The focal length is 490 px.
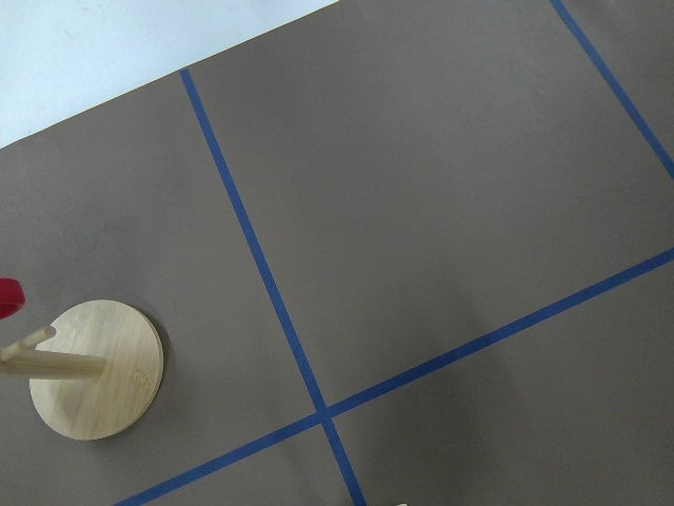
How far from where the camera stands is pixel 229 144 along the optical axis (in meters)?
0.508

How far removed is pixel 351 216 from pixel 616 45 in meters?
0.327

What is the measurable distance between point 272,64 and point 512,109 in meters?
0.255

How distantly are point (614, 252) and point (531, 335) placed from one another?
0.111 metres

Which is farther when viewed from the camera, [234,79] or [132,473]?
[234,79]

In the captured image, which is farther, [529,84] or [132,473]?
[529,84]

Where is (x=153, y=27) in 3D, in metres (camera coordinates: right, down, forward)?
(-0.242, -0.299, 0.641)

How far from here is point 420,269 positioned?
18.17 inches

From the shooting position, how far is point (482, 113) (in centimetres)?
49.5

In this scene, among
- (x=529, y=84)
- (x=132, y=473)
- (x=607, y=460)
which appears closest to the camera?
(x=607, y=460)

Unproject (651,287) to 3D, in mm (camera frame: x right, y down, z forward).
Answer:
(283, 28, 441)

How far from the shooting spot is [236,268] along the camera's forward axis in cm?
47.6

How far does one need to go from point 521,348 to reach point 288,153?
29.2cm

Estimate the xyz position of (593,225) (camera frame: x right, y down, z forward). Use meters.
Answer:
(0.240, -0.029, 0.459)

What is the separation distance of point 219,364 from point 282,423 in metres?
0.080

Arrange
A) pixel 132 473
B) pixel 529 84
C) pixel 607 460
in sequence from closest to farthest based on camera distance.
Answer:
pixel 607 460 → pixel 132 473 → pixel 529 84

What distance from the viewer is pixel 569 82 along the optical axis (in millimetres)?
496

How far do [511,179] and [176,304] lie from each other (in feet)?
1.133

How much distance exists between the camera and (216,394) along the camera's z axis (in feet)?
1.471

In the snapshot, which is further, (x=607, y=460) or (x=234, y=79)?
(x=234, y=79)

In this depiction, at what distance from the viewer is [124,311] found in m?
0.461

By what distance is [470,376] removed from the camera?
1.428 ft

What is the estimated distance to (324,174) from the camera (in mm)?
492
